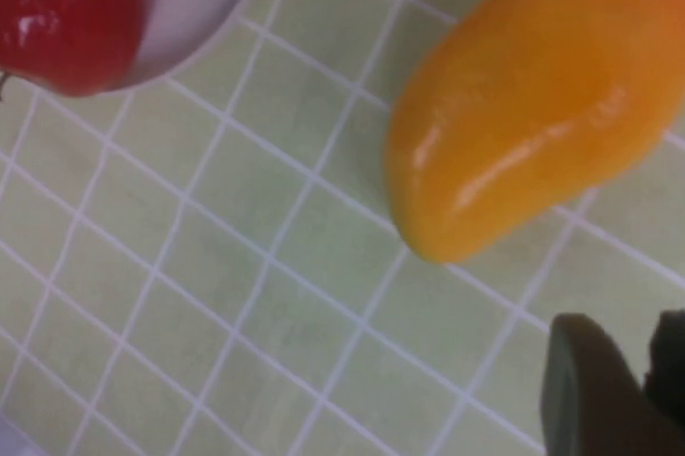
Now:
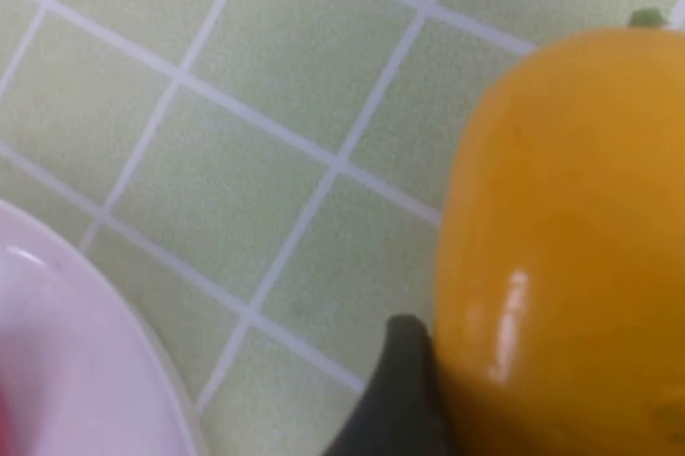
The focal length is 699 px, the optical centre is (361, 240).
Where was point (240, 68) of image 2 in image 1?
out of view
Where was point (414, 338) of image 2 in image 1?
on the gripper
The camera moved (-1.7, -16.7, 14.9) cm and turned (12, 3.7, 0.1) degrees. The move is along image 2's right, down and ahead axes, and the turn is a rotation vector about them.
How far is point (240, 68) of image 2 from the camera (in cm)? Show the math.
Match in image 1: out of view, so can't triangulate
Estimated depth ≈ 19.0 cm
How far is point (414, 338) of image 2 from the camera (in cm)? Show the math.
Match in image 1: it moves with the camera, so can't triangulate
Estimated depth ≈ 10.4 cm
